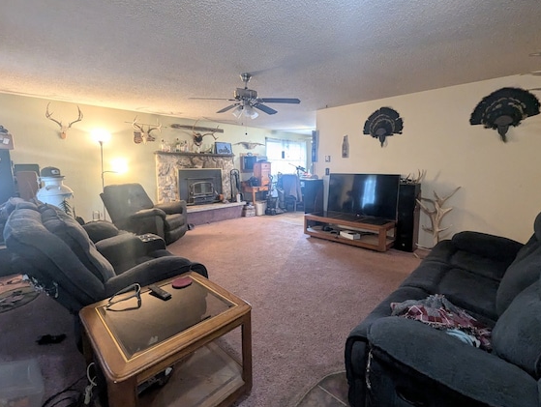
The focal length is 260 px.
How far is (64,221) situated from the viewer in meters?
1.63

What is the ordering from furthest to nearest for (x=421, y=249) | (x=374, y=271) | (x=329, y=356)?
(x=421, y=249)
(x=374, y=271)
(x=329, y=356)

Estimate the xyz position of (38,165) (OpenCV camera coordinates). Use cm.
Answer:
(-357, -59, 398)

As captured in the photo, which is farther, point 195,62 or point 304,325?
point 195,62

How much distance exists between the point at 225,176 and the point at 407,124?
4.05m

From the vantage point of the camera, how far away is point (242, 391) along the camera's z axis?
1474 millimetres

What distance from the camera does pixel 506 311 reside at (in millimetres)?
1166

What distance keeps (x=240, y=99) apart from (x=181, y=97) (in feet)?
5.27

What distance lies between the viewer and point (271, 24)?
184cm

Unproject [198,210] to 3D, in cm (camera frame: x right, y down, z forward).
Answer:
(-148, 13, 536)

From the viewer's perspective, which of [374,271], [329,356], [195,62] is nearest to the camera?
[329,356]

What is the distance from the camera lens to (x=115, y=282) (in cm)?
164

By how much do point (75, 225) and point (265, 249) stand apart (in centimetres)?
258

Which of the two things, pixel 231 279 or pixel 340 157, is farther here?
pixel 340 157

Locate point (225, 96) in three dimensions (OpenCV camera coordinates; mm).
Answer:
(-673, -1634, 3842)

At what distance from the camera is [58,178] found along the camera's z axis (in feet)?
11.8

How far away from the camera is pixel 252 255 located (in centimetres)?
364

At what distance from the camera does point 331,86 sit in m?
3.33

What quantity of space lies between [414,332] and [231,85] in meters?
3.24

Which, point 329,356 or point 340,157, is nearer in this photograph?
point 329,356

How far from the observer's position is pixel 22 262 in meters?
1.39

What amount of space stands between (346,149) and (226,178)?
10.1ft

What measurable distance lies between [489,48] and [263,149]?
542 cm
